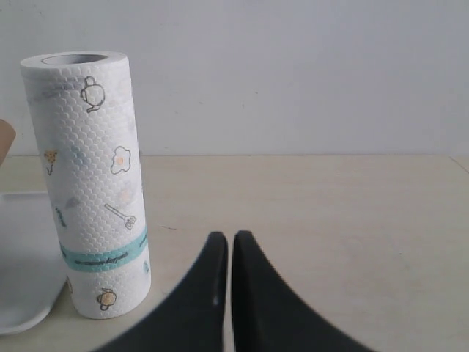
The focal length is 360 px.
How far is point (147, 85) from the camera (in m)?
0.661
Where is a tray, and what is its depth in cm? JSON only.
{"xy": [33, 276], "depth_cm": 41.7}
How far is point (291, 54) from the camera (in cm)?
62.6
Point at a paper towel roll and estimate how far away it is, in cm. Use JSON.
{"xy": [78, 91], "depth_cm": 27.3}
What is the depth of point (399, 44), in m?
0.611
